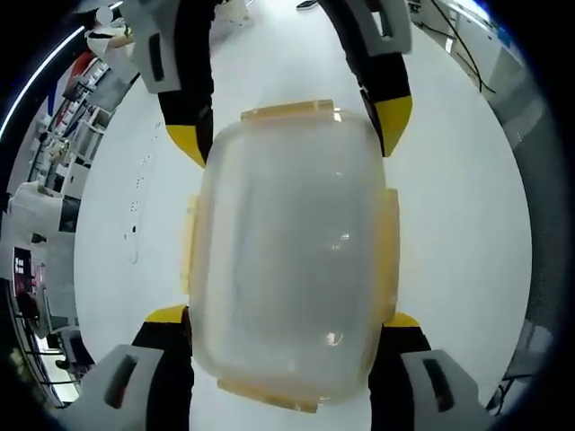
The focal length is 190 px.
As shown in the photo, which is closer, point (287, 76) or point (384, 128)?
point (384, 128)

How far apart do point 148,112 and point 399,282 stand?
563mm

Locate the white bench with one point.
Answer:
(458, 215)

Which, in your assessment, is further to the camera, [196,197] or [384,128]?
[196,197]

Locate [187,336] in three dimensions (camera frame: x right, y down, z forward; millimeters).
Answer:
(-46, 54, 70)

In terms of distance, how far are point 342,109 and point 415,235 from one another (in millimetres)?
147

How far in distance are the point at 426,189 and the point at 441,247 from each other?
0.053 meters

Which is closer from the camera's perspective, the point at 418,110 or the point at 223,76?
the point at 418,110

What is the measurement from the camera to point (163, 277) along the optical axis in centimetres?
19.6

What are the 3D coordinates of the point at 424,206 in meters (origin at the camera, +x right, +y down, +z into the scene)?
(0.122, -0.014, 0.134)

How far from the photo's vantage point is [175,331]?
0.209 feet

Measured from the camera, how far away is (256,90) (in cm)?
21.4

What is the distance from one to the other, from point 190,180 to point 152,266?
0.127 meters

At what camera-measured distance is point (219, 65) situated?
26.8 centimetres

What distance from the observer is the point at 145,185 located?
0.797ft

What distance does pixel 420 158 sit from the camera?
0.141m

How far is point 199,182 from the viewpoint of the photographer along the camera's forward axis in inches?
8.04

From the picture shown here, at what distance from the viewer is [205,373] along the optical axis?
6.20 inches
